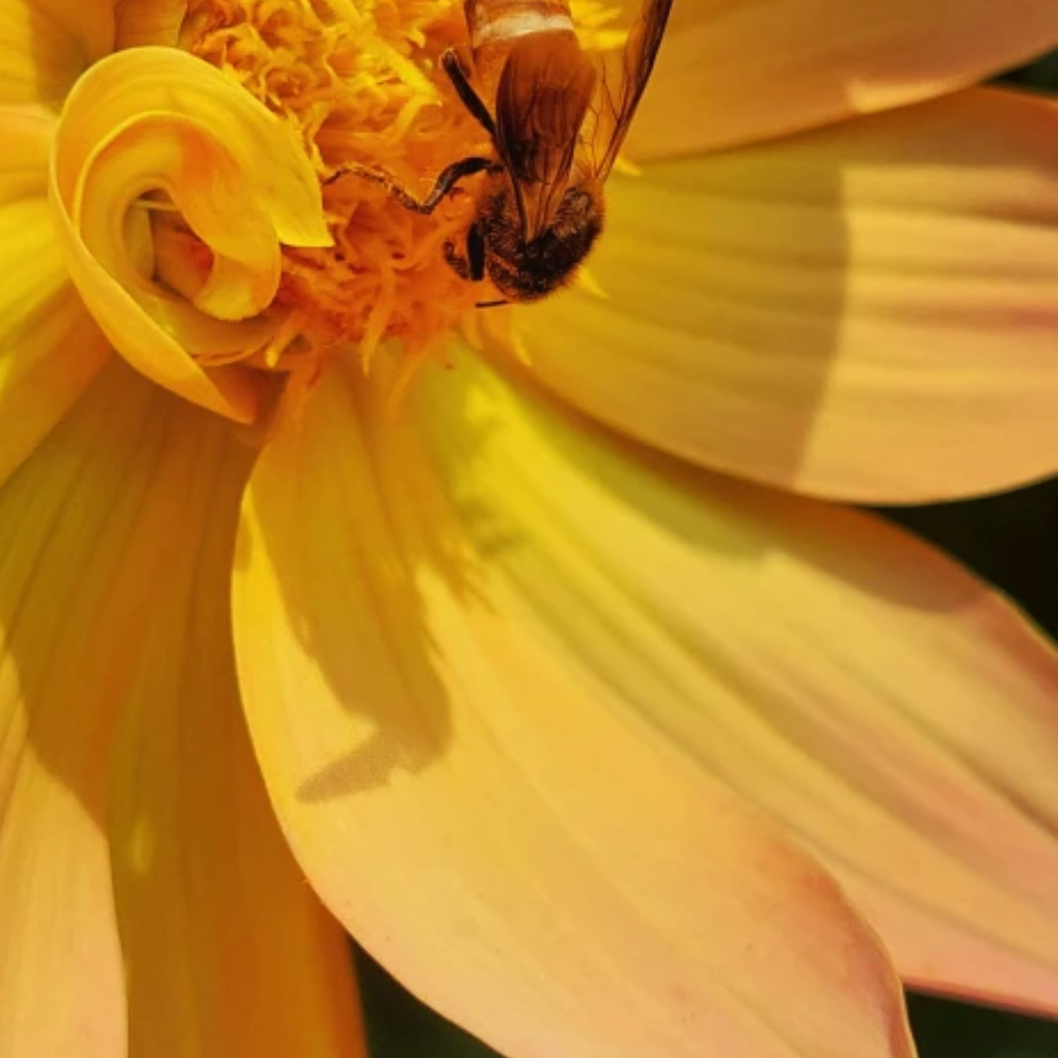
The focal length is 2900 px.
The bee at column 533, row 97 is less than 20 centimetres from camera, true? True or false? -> True.
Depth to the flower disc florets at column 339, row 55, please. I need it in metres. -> 0.109 metres.
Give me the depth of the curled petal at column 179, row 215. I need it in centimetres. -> 10.9 centimetres.
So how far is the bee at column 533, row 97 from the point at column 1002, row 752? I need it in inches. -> 1.3 inches.
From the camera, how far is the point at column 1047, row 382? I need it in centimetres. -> 11.7 centimetres.
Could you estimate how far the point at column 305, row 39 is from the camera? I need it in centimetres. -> 10.9 centimetres.
